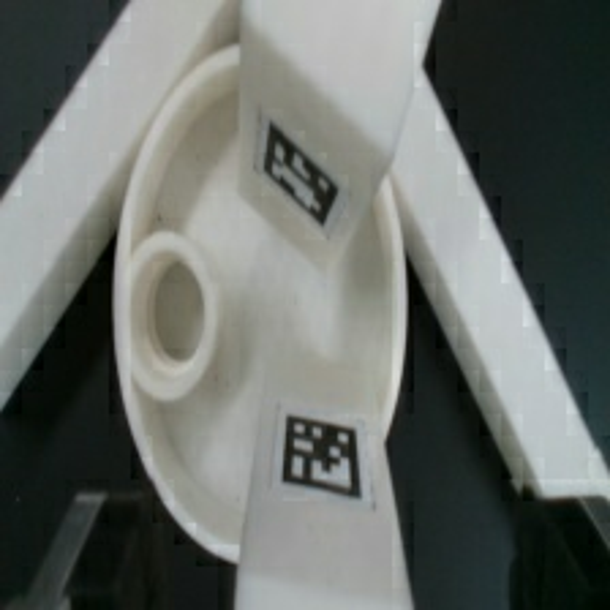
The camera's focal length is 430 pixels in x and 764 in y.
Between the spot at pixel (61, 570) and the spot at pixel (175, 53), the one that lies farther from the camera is the spot at pixel (175, 53).
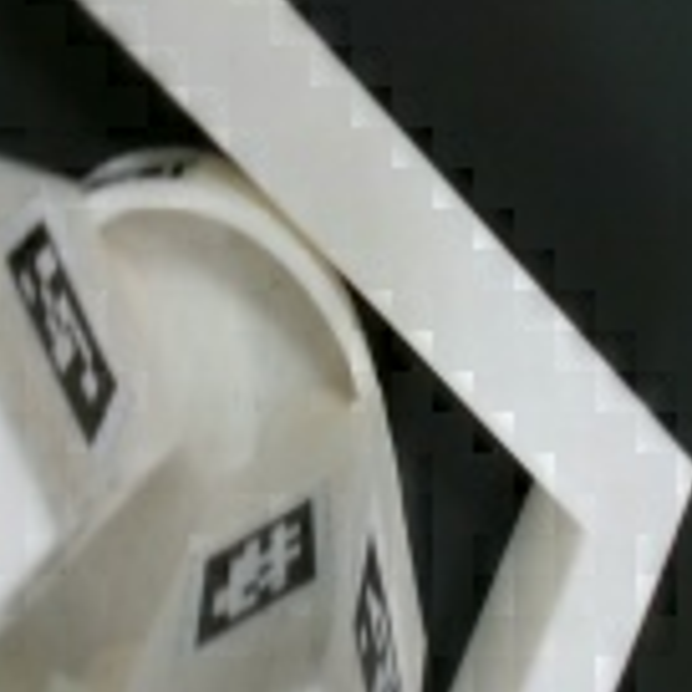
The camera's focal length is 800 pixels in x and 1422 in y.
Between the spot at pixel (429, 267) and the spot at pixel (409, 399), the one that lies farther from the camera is the spot at pixel (409, 399).
